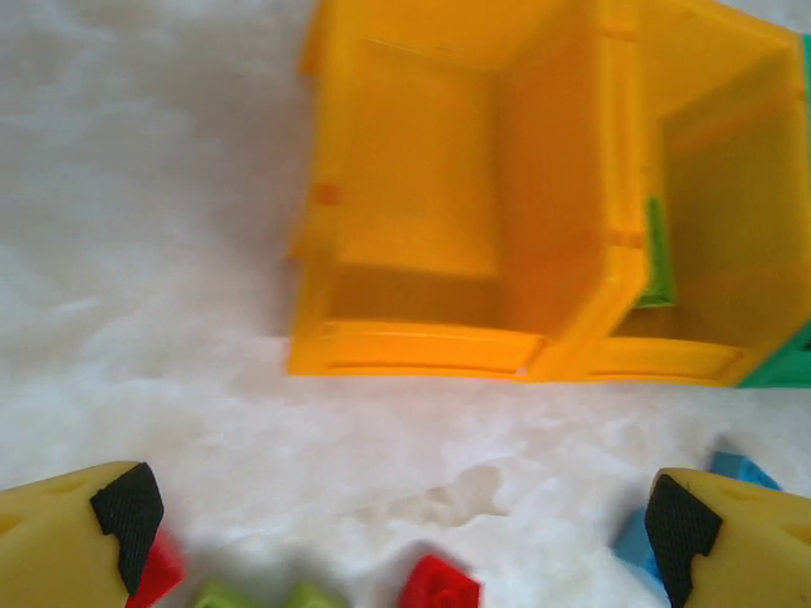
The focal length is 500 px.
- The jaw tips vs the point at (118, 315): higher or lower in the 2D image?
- lower
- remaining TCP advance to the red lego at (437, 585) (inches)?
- 3 inches
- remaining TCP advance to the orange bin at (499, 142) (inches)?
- 8 inches
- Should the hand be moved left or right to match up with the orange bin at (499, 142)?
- right
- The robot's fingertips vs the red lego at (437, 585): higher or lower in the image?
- higher
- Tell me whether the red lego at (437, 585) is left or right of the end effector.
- right
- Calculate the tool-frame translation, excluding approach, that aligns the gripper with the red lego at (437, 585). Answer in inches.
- right 1 inch; down 5 inches
